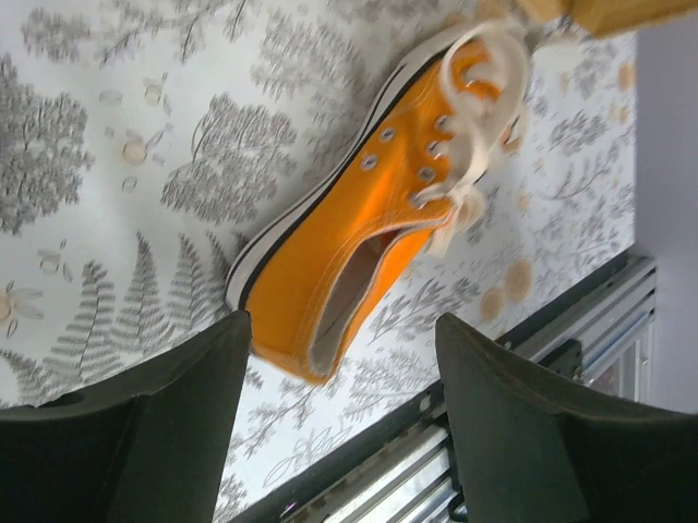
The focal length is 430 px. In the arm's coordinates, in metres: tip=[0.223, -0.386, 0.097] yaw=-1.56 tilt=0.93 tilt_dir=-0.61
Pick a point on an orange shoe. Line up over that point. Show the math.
Orange shoe: at (316, 271)
Going straight down, the gripper lands at: (296, 303)
Offset right in the image: about 0.011 m
Offset up in the image: about 0.012 m
Image right, in the arm's axes = (cos(yaw), sin(yaw)) = (cos(-1.56), sin(-1.56)) = (0.011, -1.000)
Image up, in the arm's axes = (-sin(yaw), cos(yaw)) = (1.000, 0.011)
Move = offset right * image right + offset up * image up = 0.011 * (0.011, -1.000) + 0.012 * (1.000, 0.011) = (0.012, -0.011) m
Target = tip + move = (0.223, -0.386) + (0.012, -0.011) = (0.235, -0.397) m
Length of the move = sqrt(0.012^2 + (-0.011)^2) = 0.016 m
Lined up before the move (within 0.02 m)? 0.016 < 0.02, so yes
